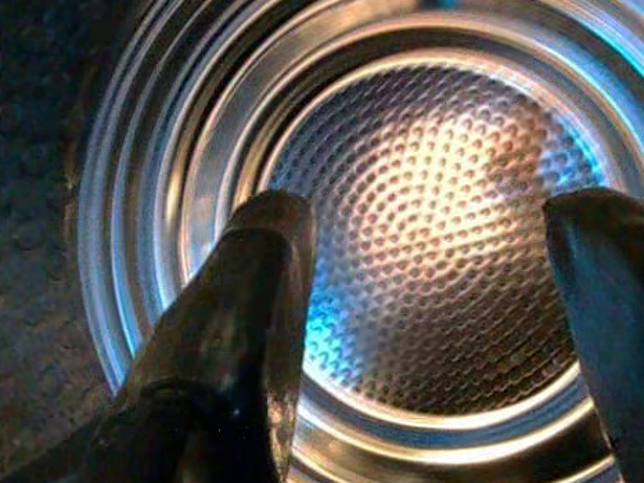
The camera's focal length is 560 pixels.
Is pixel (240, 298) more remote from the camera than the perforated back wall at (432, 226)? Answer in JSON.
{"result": false}
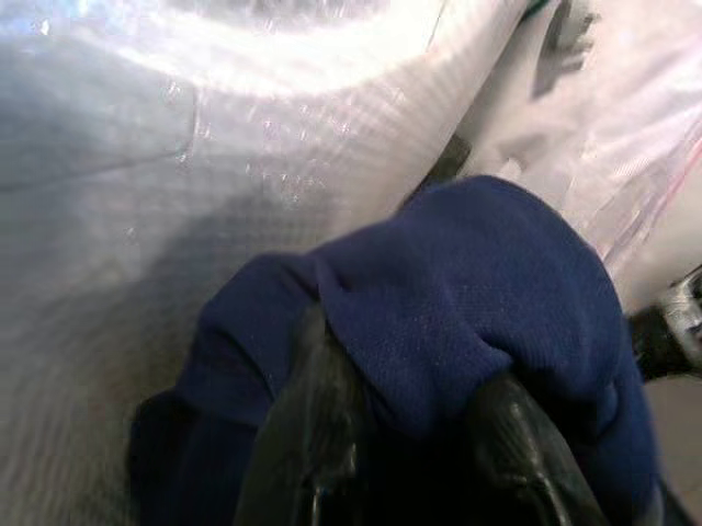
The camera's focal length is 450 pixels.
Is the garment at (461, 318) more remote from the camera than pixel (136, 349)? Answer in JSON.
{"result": false}
